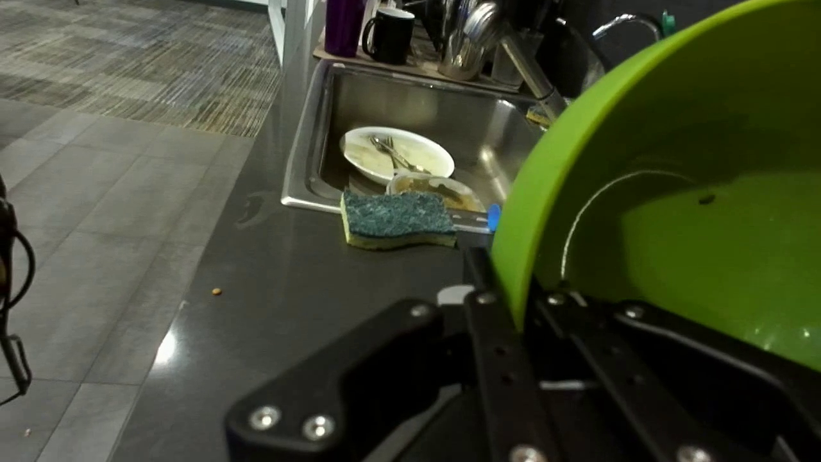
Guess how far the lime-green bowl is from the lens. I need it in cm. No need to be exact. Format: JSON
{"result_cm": 21}

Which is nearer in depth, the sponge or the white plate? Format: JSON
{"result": "sponge"}

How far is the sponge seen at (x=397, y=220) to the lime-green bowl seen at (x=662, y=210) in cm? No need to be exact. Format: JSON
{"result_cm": 28}

